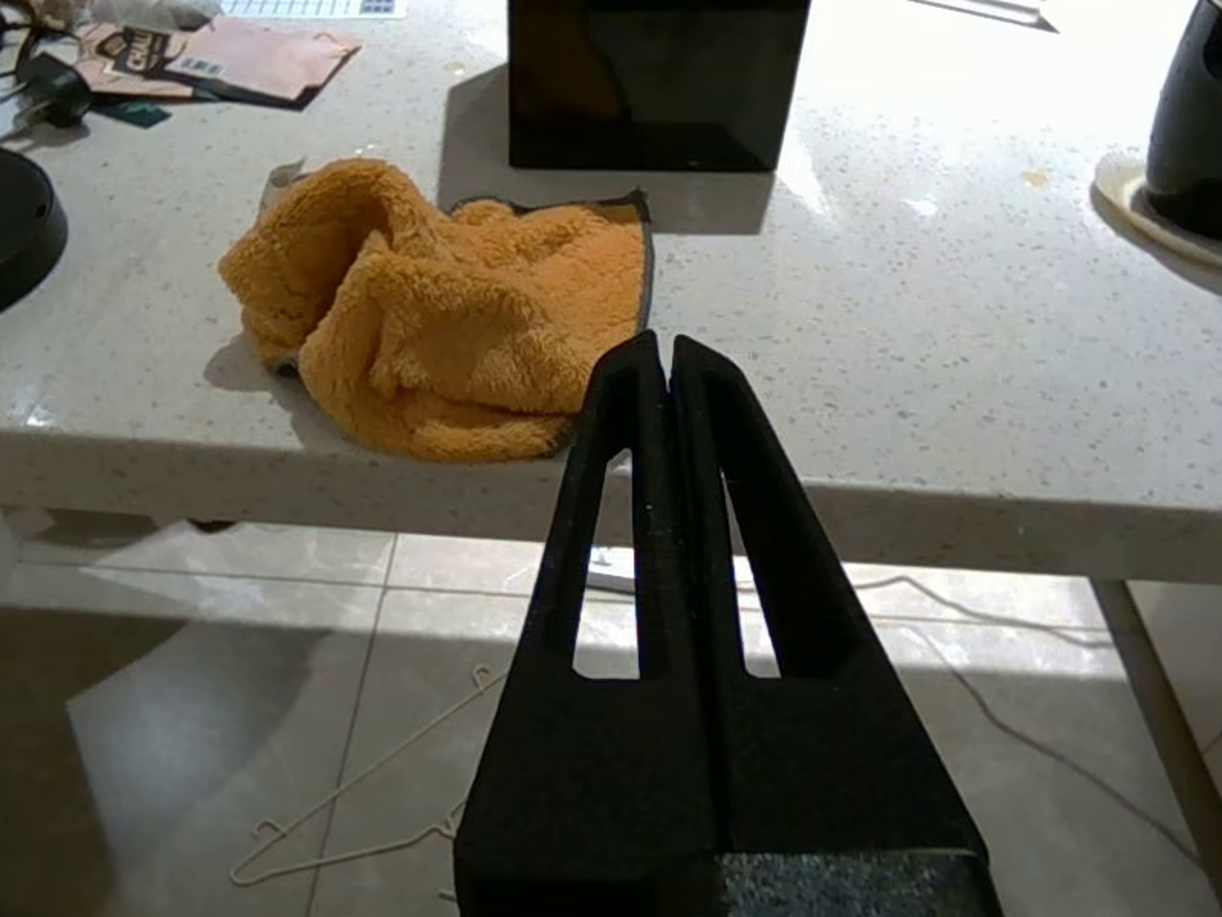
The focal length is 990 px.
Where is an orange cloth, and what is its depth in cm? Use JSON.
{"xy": [439, 315], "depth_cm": 29.9}
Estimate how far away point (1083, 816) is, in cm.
119.1
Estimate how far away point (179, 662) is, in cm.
133.0
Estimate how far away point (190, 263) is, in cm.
39.5
